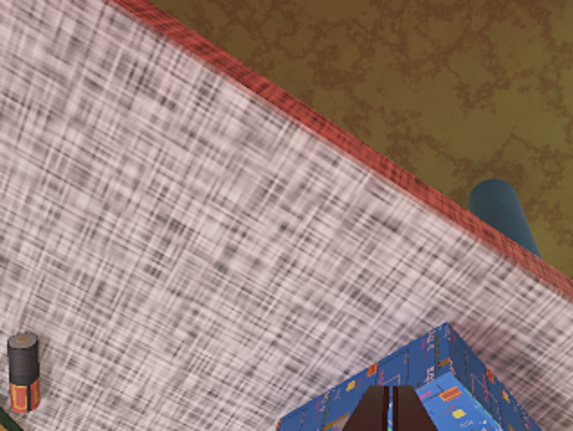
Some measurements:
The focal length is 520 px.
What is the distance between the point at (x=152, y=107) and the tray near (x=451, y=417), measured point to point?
22.5 centimetres.

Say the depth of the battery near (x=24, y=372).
32.4 centimetres.

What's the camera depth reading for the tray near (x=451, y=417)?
28.2 centimetres.

